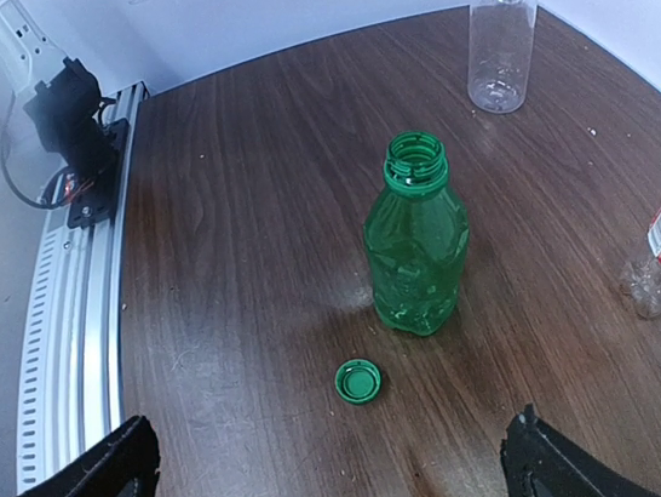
How far apart sideways are the gripper tips and the green bottle located at 418,229, and in what direction (centimetres)? Answer: Probably 4.4 cm right.
What's the horizontal offset of the green cap located at 358,377 from the tool tip in this view (centimetres)? Answer: Approximately 2.1 cm right.
Work out where to send the fingers, relative to themselves, to reach the short bottle located at 504,4. Use centimetres. Answer: The fingertips need to go 16.5 cm right, 14.9 cm up and 31.6 cm forward.
how much further forward from the gripper tips to the green bottle located at 418,229
Use centimetres. Answer: It's 12.2 cm.
How far past the fingertips, in the pointing direction, is the green cap located at 358,377 (centimetres)? Answer: Estimated 14.7 cm.
